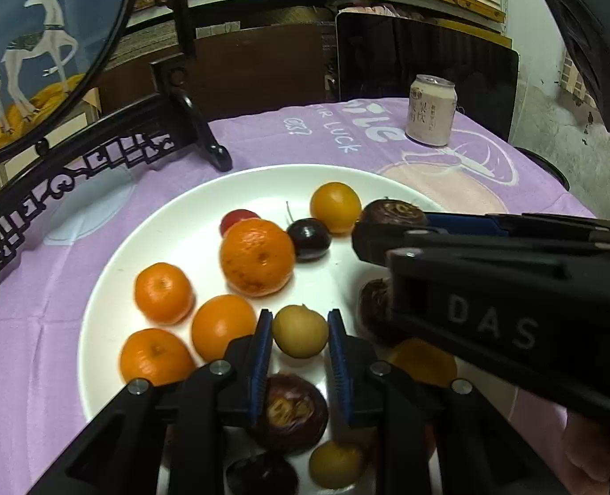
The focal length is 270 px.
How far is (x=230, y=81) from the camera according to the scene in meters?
0.786

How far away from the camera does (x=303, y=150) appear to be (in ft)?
1.021

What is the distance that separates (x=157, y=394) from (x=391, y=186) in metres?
0.197

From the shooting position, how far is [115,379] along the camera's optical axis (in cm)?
11.3

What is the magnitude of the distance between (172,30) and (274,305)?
1.017 meters

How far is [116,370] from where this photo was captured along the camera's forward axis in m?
0.118

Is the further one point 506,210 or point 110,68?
point 110,68

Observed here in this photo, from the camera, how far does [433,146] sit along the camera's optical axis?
324mm

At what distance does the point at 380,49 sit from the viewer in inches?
73.15

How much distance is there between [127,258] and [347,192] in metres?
0.162

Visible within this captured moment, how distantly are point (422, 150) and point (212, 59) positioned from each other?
797mm

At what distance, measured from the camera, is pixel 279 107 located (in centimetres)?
89.2

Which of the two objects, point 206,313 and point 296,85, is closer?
point 206,313

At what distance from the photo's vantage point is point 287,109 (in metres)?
0.405

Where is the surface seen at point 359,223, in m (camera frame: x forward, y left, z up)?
(0.127, -0.026, 0.011)

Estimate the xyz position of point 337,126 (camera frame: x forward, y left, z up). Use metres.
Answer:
(0.356, -0.046, 0.170)

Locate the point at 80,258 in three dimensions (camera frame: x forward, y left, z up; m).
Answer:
(0.206, 0.227, -0.011)

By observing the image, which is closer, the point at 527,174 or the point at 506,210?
the point at 506,210

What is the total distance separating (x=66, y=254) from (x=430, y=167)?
42.3 centimetres

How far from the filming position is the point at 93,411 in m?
0.086

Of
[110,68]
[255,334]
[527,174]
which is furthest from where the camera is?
[110,68]

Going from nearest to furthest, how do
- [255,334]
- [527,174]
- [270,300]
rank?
1. [255,334]
2. [270,300]
3. [527,174]

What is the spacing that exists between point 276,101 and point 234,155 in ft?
2.286
